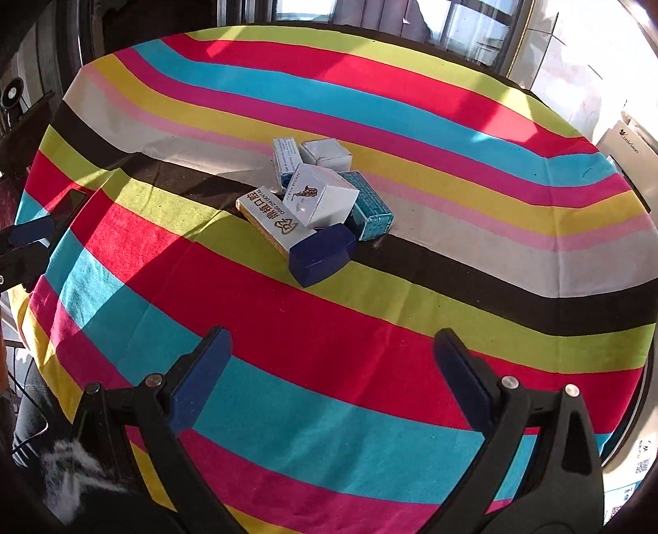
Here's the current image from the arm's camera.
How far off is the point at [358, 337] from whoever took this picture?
6.8 inches

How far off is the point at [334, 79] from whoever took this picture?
13.1 inches

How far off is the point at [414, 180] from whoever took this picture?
11.2 inches

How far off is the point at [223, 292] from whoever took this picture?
7.0 inches

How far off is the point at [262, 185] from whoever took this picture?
10.0 inches

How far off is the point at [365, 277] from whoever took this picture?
8.0 inches

